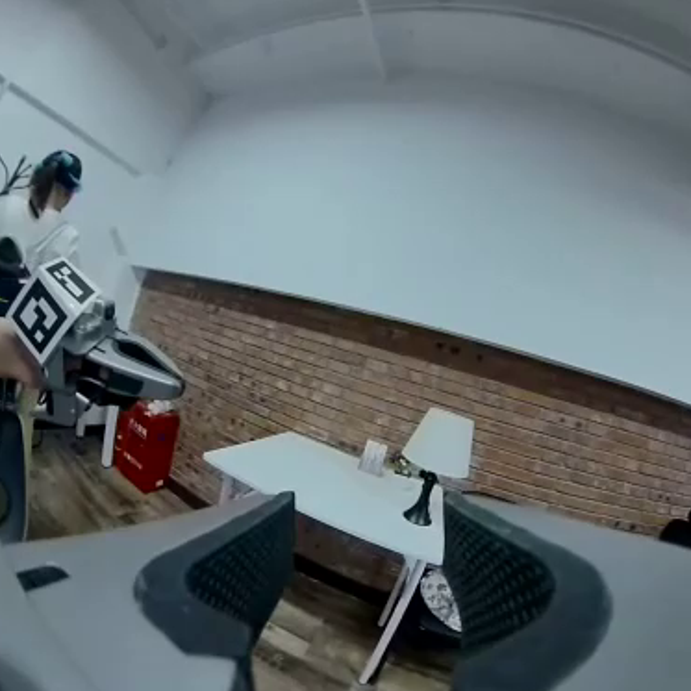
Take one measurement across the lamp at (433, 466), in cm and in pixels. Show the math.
True size ~ 16.9 cm
Edge pixels: (403, 452), (454, 477)
Size in pixels = sqrt((454 - 403)**2 + (477 - 452)**2) = 57 px
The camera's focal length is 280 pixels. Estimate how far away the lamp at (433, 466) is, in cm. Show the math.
Distance from the camera = focal length * true size / size in pixels = 280 * 16.9 / 57 = 83.0 cm
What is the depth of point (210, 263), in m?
1.535
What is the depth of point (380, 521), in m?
0.758
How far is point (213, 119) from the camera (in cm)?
182.9
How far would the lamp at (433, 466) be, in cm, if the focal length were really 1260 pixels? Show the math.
Distance from the camera = focal length * true size / size in pixels = 1260 * 16.9 / 57 = 373.6 cm
